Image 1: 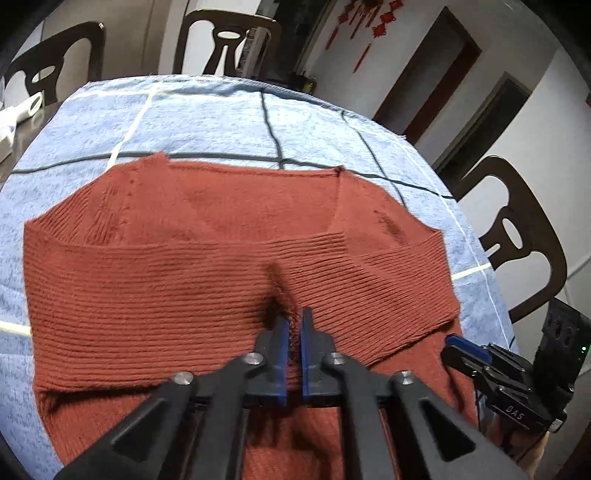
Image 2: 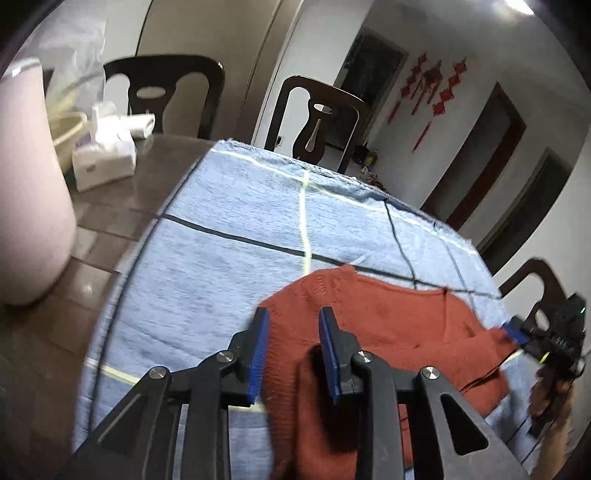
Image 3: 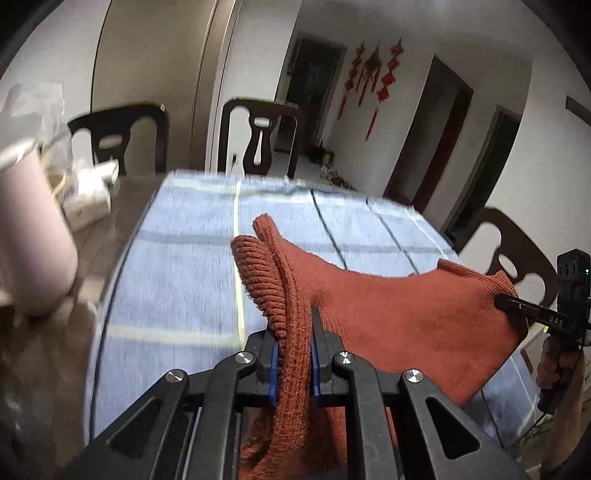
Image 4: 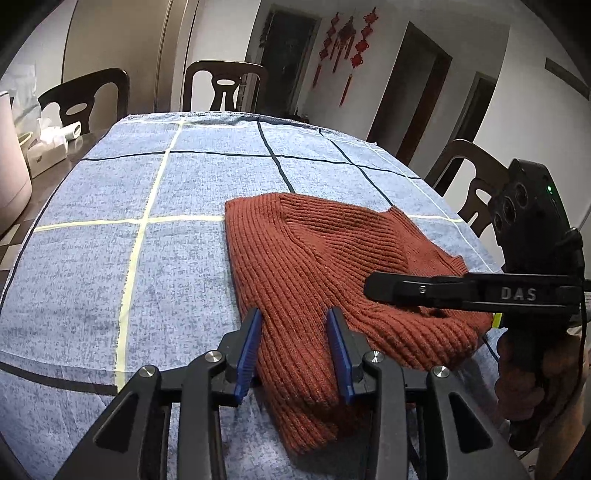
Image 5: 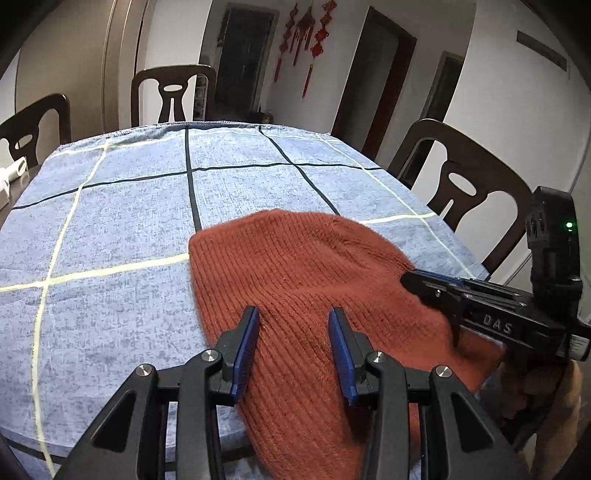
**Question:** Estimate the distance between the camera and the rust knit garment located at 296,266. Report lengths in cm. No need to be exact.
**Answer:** 16 centimetres

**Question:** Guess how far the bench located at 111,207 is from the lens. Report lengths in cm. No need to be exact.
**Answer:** 20 centimetres

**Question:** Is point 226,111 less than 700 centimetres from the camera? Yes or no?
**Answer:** yes

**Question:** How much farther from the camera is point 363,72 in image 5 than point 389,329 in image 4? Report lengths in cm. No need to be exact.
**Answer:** 211 centimetres

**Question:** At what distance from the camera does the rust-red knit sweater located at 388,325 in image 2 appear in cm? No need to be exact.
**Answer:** 22 centimetres

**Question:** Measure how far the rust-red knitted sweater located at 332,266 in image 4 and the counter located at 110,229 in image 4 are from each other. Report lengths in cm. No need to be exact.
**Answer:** 20 centimetres

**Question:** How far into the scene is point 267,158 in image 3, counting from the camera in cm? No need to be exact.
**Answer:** 106 centimetres

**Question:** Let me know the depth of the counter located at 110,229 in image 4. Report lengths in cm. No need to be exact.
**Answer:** 16 centimetres

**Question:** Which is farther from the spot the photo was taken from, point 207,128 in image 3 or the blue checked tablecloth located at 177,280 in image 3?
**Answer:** point 207,128 in image 3

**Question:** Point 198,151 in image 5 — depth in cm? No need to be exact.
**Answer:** 32 centimetres

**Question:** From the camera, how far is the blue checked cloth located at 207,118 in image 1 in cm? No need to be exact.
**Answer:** 22 centimetres

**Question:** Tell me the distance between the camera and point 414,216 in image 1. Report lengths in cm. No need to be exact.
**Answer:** 25 centimetres

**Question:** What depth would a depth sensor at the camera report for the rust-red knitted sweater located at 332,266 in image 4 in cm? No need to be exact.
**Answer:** 15 centimetres

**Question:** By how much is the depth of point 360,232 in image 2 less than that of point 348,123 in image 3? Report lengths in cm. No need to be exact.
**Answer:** 244 centimetres

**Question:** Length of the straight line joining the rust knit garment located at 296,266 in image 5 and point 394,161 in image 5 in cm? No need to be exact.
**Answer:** 53 centimetres

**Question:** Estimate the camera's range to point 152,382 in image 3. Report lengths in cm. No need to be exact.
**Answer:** 16 centimetres

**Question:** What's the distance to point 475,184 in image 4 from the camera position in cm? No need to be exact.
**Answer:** 46 centimetres

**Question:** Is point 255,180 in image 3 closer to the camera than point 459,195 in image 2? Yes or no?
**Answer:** yes

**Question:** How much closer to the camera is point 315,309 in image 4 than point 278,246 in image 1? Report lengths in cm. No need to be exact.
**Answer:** 3 centimetres

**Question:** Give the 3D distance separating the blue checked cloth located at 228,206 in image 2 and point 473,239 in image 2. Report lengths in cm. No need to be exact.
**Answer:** 321 centimetres

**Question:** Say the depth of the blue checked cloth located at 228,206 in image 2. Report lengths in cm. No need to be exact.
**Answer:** 25 centimetres

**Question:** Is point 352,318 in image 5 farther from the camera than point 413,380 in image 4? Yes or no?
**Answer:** yes

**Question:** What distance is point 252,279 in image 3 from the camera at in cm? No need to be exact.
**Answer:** 11 centimetres

